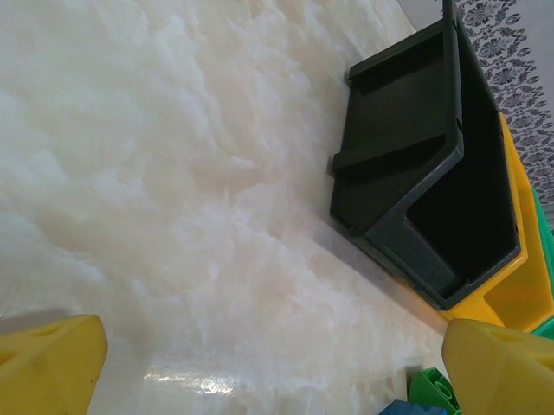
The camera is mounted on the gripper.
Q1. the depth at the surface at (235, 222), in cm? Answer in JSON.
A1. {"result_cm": 15.6}

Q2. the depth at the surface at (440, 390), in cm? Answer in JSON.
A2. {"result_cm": 23.0}

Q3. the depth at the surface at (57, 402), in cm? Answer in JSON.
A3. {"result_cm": 7.5}

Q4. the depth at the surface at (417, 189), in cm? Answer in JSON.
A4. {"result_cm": 16.6}

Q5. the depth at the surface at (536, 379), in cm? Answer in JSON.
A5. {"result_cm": 6.3}

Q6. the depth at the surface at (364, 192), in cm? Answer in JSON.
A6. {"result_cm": 19.7}

